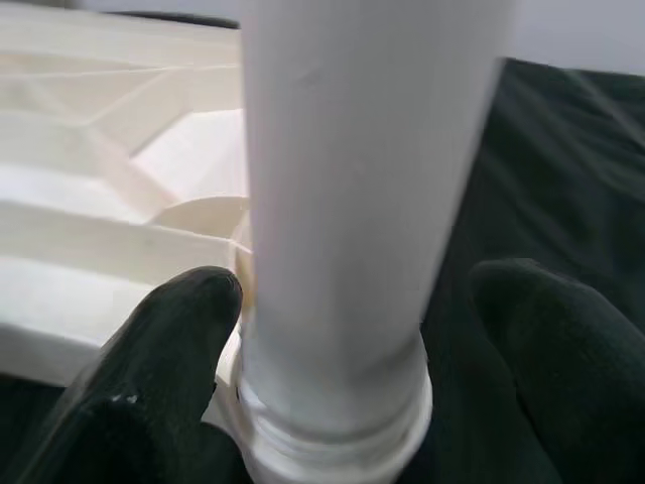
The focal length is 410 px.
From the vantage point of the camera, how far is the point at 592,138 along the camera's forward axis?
14.62 inches

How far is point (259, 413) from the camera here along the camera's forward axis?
9.4 cm

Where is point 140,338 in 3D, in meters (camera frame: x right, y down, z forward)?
(-0.029, 0.016, 0.064)

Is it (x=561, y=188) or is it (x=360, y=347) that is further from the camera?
(x=561, y=188)

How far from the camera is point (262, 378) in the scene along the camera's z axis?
0.092m

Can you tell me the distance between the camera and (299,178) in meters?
0.065

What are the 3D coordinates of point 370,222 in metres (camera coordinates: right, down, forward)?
(0.008, -0.002, 0.064)

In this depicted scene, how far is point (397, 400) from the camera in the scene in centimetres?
9.3

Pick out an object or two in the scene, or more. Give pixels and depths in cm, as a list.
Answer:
- leg (343, 203): 6.4 cm

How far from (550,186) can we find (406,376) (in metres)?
0.259

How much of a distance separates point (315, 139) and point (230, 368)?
64 millimetres

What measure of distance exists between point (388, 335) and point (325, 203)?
3.2cm

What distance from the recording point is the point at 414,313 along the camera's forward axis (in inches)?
3.33

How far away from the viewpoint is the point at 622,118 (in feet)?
1.335

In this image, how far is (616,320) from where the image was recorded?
66 mm

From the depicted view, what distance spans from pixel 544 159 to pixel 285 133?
0.325m

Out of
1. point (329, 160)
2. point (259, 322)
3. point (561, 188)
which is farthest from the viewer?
point (561, 188)
